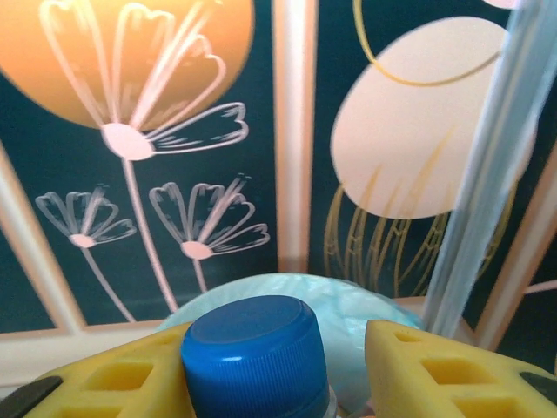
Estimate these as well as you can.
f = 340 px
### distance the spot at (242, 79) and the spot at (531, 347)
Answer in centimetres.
46.9 centimetres

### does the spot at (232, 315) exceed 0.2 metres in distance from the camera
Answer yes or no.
No

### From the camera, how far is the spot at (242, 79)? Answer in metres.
0.368 metres

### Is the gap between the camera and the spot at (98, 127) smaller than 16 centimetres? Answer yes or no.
No

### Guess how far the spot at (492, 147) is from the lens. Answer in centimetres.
42.2 centimetres

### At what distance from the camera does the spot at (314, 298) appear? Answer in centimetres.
36.5 centimetres

